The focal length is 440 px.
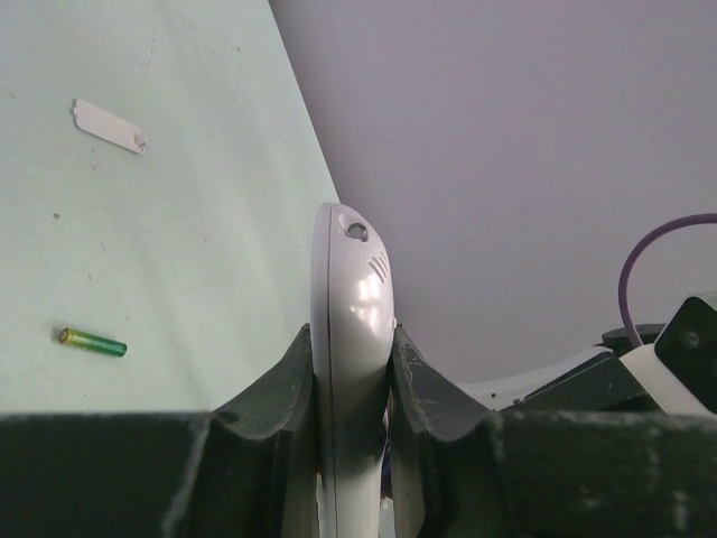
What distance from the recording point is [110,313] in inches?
12.44

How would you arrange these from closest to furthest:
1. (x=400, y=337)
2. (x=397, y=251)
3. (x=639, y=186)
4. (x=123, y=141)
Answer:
(x=400, y=337) → (x=123, y=141) → (x=639, y=186) → (x=397, y=251)

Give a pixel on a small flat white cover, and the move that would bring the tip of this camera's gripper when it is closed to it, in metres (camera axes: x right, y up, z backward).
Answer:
(108, 124), offset (-0.210, 0.141, -0.212)

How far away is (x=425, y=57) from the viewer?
75.6cm

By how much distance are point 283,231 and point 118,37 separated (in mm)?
269

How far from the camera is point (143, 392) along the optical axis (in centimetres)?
32.2

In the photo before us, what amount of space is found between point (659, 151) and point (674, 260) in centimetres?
17.4

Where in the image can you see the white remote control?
(353,304)

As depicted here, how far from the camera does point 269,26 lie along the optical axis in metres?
0.734

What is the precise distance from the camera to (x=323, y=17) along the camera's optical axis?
799 mm

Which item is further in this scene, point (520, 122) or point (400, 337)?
point (520, 122)

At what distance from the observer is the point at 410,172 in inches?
31.79

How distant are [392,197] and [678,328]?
645 millimetres

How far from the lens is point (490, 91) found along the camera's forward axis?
73.4 centimetres

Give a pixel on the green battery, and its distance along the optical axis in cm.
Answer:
(93, 342), 29.2 cm

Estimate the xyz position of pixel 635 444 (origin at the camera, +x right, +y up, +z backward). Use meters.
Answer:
(0.021, -0.013, -0.033)

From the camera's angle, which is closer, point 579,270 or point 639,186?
point 639,186

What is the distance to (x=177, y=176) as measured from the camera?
42.1 centimetres

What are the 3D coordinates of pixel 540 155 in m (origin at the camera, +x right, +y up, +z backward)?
(0.298, 0.196, -0.728)

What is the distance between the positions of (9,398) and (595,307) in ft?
2.578
